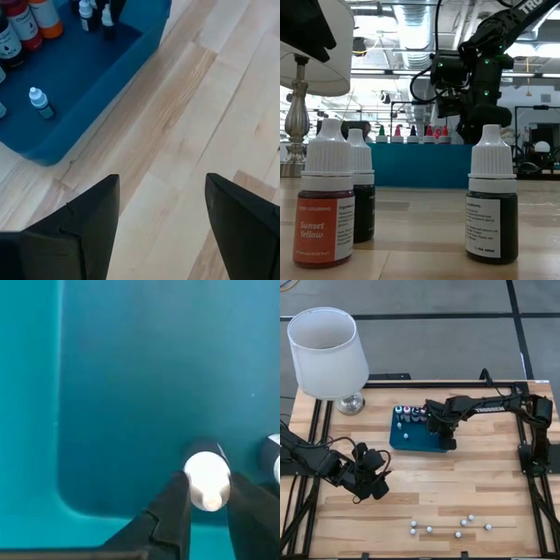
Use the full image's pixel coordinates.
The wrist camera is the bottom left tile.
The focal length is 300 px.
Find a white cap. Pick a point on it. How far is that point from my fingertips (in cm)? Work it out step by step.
Where the fingertips would meet: at (207, 482), depth ≈ 10.9 cm
White cap: at (204, 479), depth ≈ 9.7 cm
Forward = object depth − fingertip depth = 9.7 − 10.9 = -1.2 cm
Right of the fingertips ≈ -0.2 cm
Down from the fingertips ≈ -0.3 cm
Straight-line distance = √(forward² + right² + down²) = √((-1.2)² + (-0.2)² + (-0.3)²) = 1.3 cm
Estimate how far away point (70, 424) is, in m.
0.134
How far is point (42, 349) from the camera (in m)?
0.116
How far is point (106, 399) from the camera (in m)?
0.132
